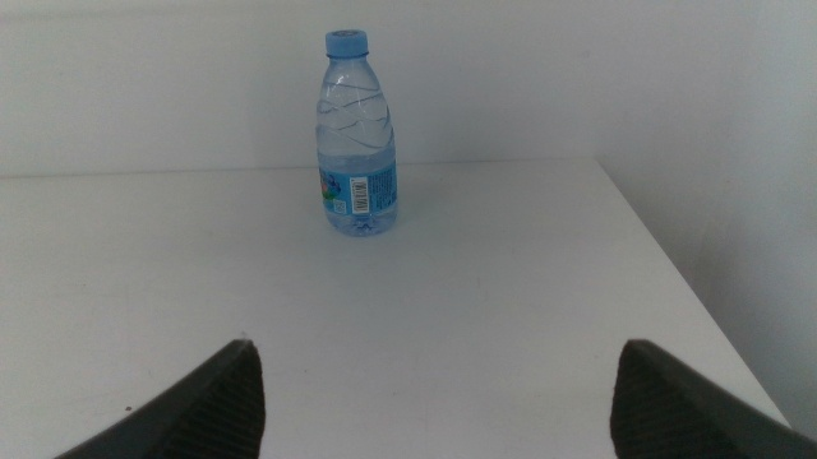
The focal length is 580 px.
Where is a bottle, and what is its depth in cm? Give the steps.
Location: (352, 131)
Endpoints: (350, 31), (360, 235)
Size in the image = sqrt((360 - 350)^2 + (235 - 31)^2) = 204 px
Physical size ≈ 16.6 cm
Depth = focal length * physical size / size in the image = 580 * 16.6 / 204 = 47.2 cm
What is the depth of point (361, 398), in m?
0.338
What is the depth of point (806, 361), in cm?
50.7
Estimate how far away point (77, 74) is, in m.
0.582
